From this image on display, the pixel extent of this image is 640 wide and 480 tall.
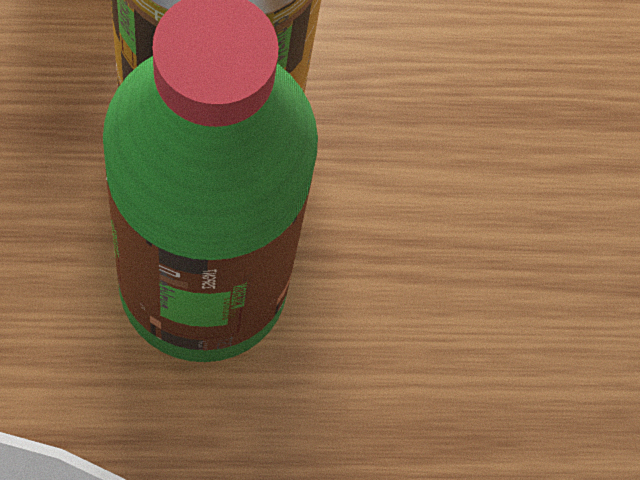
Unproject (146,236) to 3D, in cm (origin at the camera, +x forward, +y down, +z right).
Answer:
(42.6, -0.1, -4.8)

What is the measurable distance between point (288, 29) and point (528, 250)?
0.140 metres

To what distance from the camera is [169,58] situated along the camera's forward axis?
14.55 inches

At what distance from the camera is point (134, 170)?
40.6cm

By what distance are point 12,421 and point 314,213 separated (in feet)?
0.414

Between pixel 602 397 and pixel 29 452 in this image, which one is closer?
pixel 29 452

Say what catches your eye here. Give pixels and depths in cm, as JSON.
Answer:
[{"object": "bottle", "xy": [208, 181], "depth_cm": 39.7}]

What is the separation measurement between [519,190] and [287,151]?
0.566 ft

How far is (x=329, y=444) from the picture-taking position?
521mm

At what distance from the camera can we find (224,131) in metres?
0.386

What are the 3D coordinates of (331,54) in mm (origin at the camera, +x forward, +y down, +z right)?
(571, -68, 4)

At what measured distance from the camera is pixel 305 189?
1.384ft

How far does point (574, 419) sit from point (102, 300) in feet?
0.545

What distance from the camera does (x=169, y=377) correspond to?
0.524m

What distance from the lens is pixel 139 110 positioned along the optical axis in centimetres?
39.9

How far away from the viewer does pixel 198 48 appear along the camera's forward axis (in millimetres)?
371

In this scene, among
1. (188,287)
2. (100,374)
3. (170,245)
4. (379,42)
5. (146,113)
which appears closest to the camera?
(146,113)

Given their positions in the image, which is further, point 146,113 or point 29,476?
point 29,476
